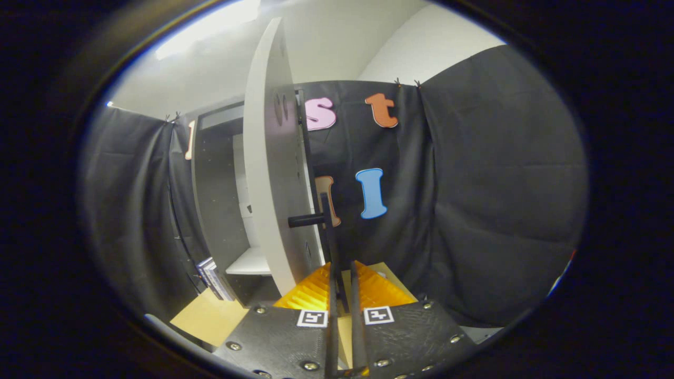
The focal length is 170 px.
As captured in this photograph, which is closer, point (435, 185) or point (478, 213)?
point (478, 213)

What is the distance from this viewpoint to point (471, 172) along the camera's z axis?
0.59 metres

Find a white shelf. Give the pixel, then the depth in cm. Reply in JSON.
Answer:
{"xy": [248, 261], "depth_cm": 52.4}

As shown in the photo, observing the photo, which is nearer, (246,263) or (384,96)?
(246,263)

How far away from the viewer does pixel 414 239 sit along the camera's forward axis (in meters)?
0.79

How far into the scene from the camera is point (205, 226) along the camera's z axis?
402 millimetres

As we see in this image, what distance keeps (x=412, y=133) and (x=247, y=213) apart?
2.943 feet

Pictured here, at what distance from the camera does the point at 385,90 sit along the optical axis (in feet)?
2.35

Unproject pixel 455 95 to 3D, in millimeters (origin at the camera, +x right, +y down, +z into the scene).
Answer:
(541, -553, 541)

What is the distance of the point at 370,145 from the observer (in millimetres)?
729

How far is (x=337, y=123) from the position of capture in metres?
0.70

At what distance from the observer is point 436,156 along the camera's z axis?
0.76 m

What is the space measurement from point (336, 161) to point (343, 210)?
0.798 feet

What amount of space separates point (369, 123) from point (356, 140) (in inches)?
4.70

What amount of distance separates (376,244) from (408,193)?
313mm

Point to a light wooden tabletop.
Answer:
(208, 317)

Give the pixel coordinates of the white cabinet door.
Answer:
[268, 173]

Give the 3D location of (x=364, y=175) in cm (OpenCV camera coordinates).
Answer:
(9.8, -10.3, 73.3)

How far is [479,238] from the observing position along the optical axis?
1.817 ft
